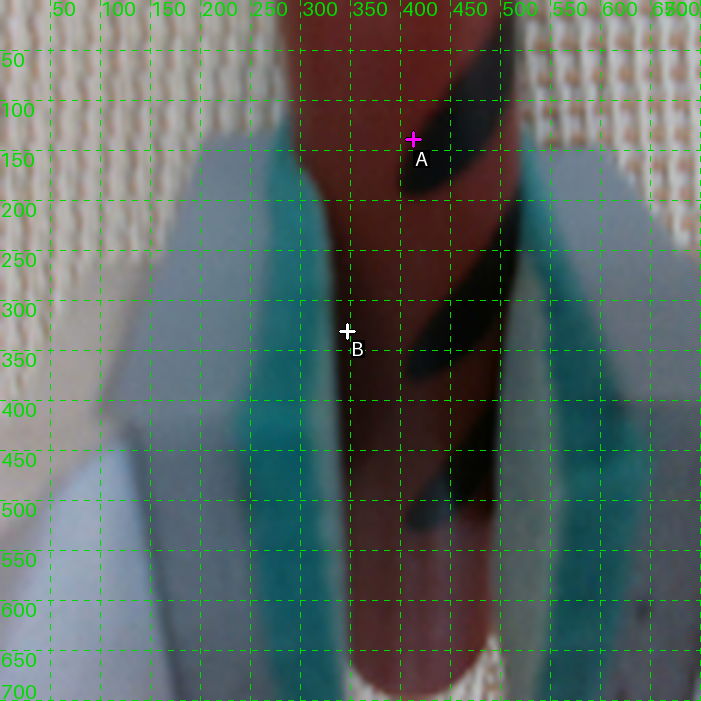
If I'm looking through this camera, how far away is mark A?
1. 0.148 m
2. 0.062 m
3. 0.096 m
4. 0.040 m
2
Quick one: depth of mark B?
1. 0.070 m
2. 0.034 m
1
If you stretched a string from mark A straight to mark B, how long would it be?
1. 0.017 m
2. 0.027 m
1
